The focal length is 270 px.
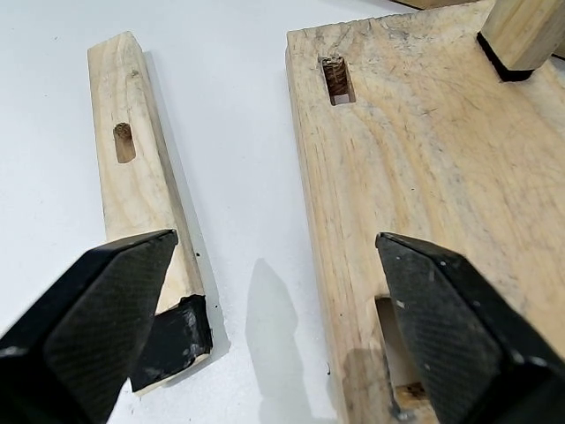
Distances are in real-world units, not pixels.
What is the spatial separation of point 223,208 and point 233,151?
0.044 metres

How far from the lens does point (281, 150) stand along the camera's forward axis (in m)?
0.180

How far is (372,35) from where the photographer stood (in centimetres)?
17.0

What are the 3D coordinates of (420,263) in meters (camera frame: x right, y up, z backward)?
(0.036, -0.010, -0.071)

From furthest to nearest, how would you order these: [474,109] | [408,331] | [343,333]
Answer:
[474,109], [343,333], [408,331]

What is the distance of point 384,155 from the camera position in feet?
0.440

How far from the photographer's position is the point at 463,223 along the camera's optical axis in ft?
0.383

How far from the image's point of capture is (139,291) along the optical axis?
7.6cm

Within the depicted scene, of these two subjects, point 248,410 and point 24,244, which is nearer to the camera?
point 248,410

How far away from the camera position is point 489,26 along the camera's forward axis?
5.74 inches

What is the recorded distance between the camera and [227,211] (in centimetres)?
16.8

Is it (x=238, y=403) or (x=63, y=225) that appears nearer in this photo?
(x=238, y=403)

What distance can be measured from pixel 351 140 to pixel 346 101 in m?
0.033

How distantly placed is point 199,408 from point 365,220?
11.5cm

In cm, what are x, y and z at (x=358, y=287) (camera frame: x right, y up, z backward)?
(3.1, -2.6, -11.1)

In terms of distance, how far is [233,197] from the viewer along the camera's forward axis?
17.2cm

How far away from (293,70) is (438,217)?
0.397ft

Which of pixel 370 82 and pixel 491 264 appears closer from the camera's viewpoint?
pixel 491 264

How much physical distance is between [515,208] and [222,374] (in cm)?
15.3

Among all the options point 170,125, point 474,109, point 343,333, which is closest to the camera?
point 343,333

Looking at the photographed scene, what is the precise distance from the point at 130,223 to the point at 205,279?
0.163 ft

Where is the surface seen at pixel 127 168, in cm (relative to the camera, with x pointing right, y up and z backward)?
(-9.1, 3.4, -15.7)

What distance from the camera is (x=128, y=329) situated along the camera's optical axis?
7.1 centimetres
